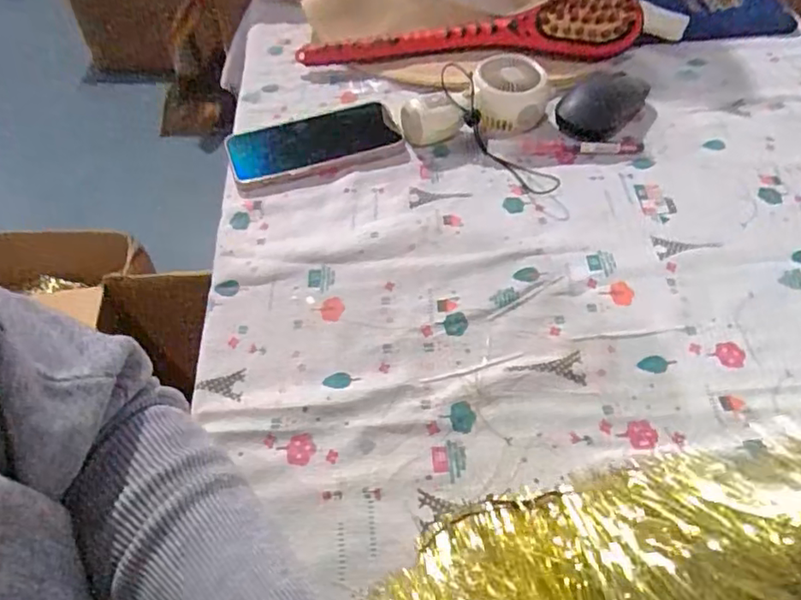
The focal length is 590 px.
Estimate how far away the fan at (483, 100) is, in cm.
53.4
